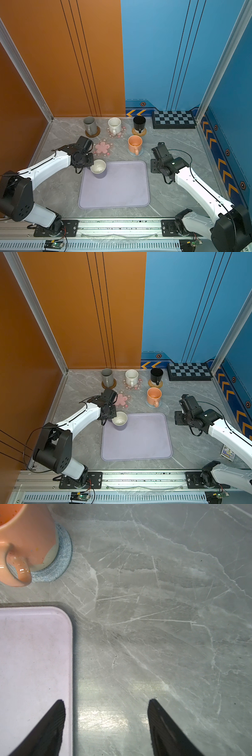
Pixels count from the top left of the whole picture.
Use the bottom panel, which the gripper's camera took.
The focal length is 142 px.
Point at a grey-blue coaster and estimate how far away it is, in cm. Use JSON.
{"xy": [59, 558], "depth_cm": 22.8}
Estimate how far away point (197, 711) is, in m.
0.204
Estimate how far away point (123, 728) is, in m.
0.206
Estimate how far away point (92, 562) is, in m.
0.232
